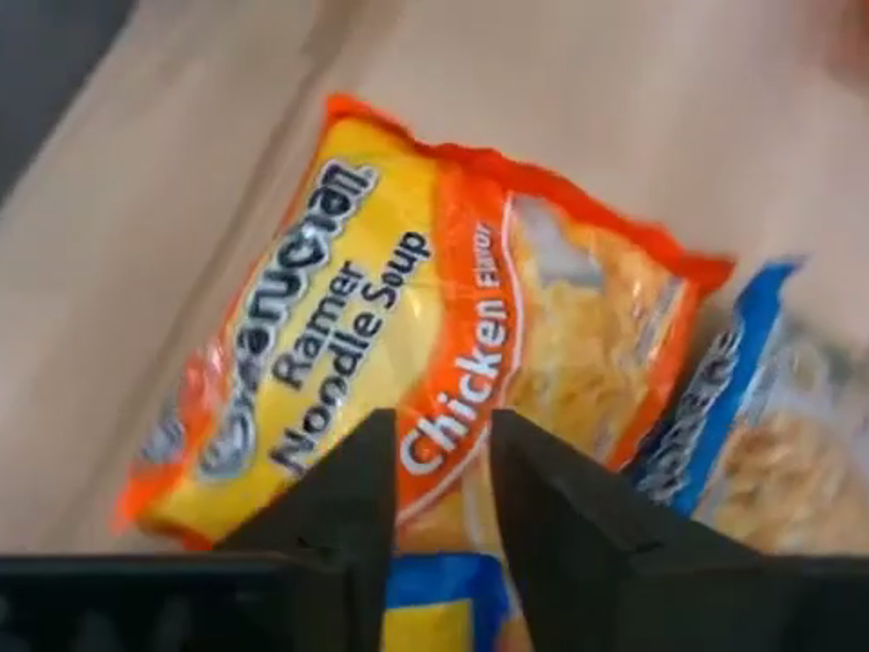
If a tool sweeps the orange Maruchan packet located at x=455, y=292 rightward in the camera image, does the orange Maruchan packet located at x=455, y=292 get closer to the blue packet located at x=802, y=453?
yes

Suppose an object were set at the exact midpoint of the orange Maruchan packet located at x=455, y=292 and the blue packet located at x=802, y=453. Would it show up left of the orange Maruchan packet located at x=455, y=292 in the image?
no

In top-left-origin pixel coordinates, is the y of the blue packet located at x=802, y=453 minus the y of the orange Maruchan packet located at x=455, y=292 positive or negative?
positive

